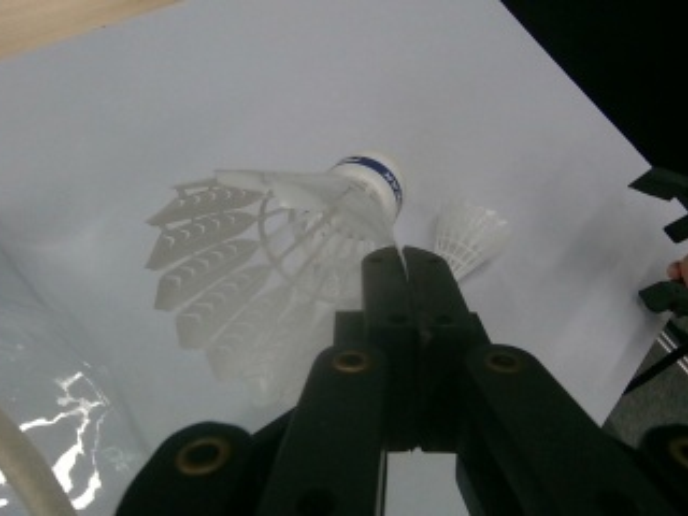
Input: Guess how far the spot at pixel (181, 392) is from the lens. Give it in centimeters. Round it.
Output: The spot at pixel (181, 392) is at a depth of 29 cm.
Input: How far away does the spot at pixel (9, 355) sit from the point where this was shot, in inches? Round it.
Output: The spot at pixel (9, 355) appears at a camera distance of 10 in.
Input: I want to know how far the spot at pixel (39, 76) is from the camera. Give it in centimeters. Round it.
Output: Measured from the camera, the spot at pixel (39, 76) is 33 cm away.
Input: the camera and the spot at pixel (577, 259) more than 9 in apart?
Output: yes
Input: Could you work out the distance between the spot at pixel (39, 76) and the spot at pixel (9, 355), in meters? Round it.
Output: The distance separating the spot at pixel (39, 76) and the spot at pixel (9, 355) is roughly 0.19 m.
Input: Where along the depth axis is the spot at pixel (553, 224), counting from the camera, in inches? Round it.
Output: The depth of the spot at pixel (553, 224) is 17 in.
